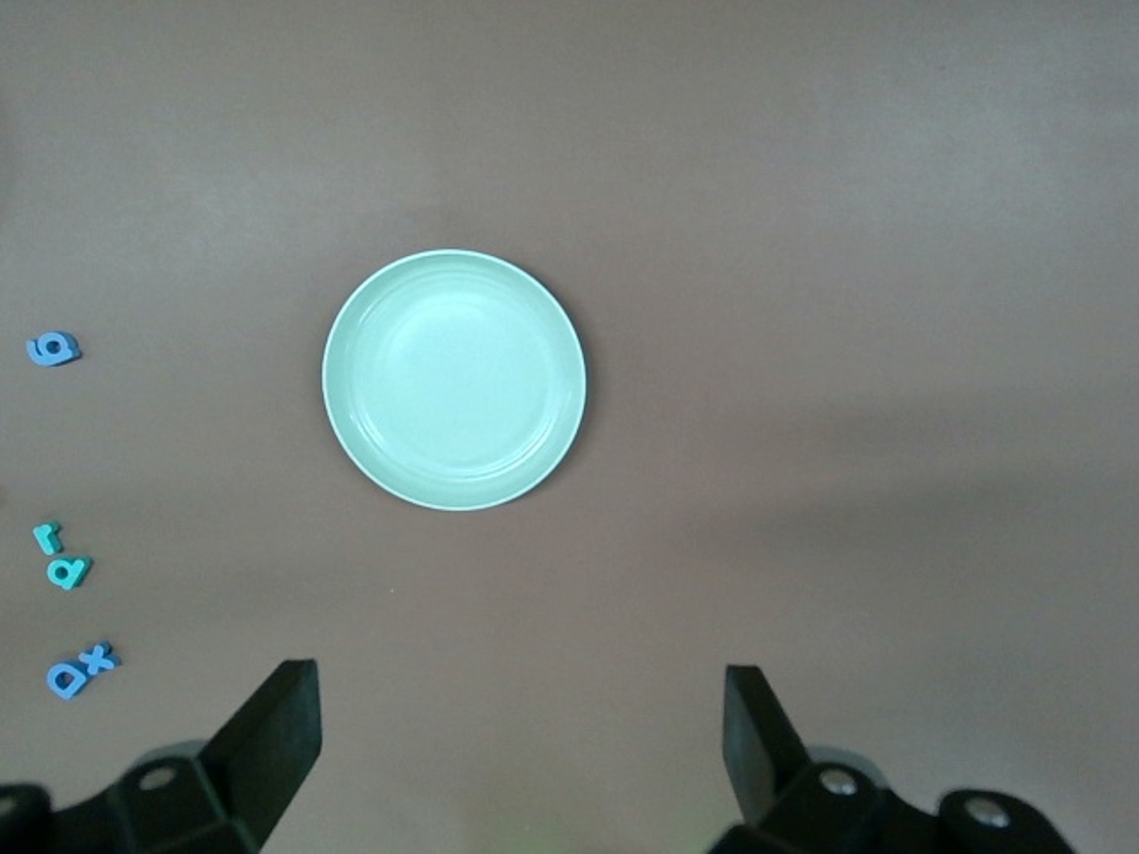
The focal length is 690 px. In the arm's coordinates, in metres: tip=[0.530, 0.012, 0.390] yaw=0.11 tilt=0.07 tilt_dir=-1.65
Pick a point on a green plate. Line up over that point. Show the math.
Green plate: pixel (454, 378)
Where the gripper would land: (561, 419)
Error right in the image ≈ -0.083 m
Error up in the image ≈ 0.032 m
Image right, in the arm's axes = (cos(yaw), sin(yaw)) = (cos(0.11), sin(0.11)) = (0.994, 0.110)
Image up, in the arm's axes = (-sin(yaw), cos(yaw)) = (-0.110, 0.994)
Move = error right · image right + error up · image up = -0.083 · (0.994, 0.110) + 0.032 · (-0.110, 0.994) = (-0.086, 0.023) m
New position = tip + move = (0.530, 0.012) + (-0.086, 0.023) = (0.444, 0.035) m
Length of the move = √((-0.086)² + 0.023²) = 0.089 m
Lined up to begin with (within 0.02 m)? 0.089 ≥ 0.02, so no
